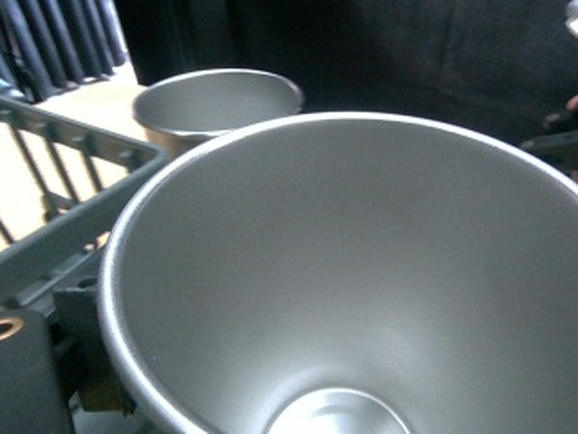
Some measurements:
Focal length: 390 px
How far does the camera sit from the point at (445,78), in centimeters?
100
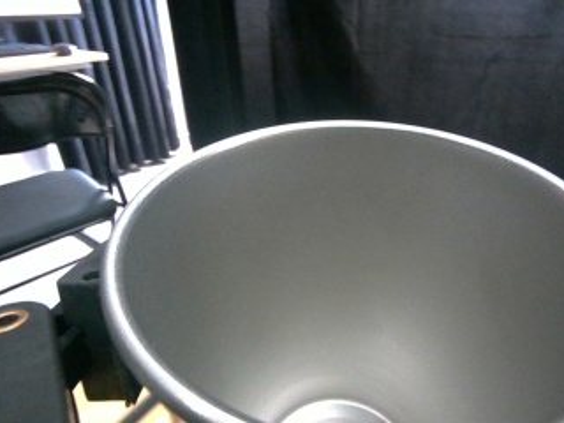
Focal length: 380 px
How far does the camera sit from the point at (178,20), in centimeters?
125
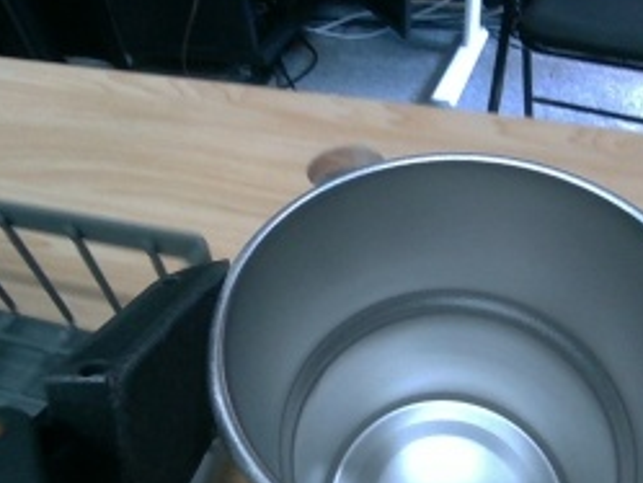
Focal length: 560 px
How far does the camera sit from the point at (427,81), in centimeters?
167
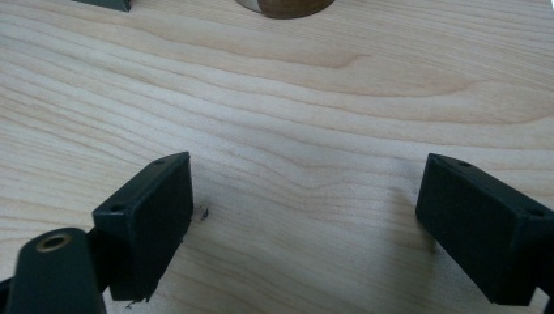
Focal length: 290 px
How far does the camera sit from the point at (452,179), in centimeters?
7
